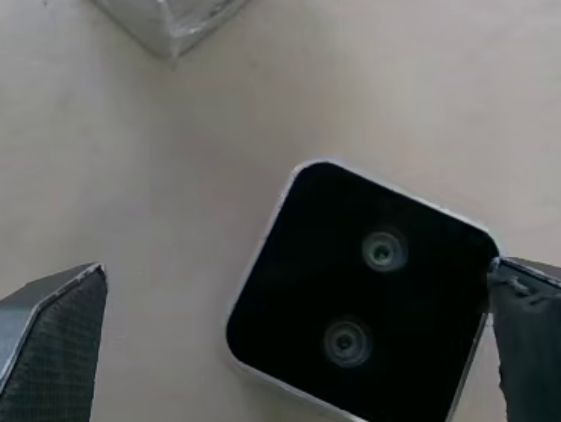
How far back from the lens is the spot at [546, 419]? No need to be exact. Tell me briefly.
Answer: Measured from the camera, the spot at [546, 419] is 0.08 m away.
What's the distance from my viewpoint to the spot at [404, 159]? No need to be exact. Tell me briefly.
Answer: The spot at [404, 159] lies at roughly 0.14 m from the camera.
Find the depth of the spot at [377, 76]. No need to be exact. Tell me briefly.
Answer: Along the camera's viewing axis, the spot at [377, 76] is 0.14 m out.
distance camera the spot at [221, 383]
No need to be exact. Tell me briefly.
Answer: The spot at [221, 383] sits 0.11 m from the camera.
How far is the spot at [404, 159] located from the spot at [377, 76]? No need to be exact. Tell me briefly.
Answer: The real-world distance between the spot at [404, 159] and the spot at [377, 76] is approximately 0.02 m.
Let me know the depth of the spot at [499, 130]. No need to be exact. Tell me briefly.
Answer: In this image, the depth of the spot at [499, 130] is roughly 0.14 m.
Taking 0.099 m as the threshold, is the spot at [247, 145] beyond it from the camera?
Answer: yes
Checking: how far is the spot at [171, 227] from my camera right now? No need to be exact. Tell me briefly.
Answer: The z-distance from the camera to the spot at [171, 227] is 0.13 m.
